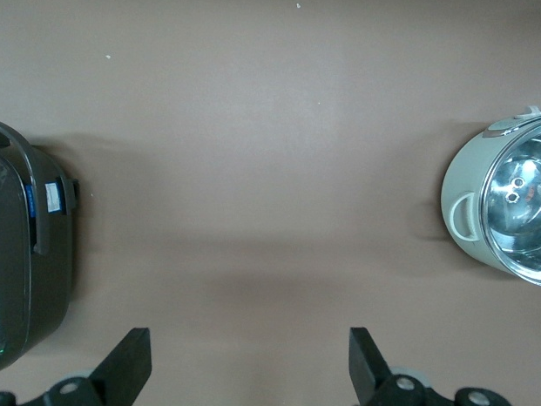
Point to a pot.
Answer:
x=465, y=181
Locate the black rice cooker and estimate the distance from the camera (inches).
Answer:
x=26, y=256, 19 in
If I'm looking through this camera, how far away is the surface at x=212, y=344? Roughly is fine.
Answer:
25 in
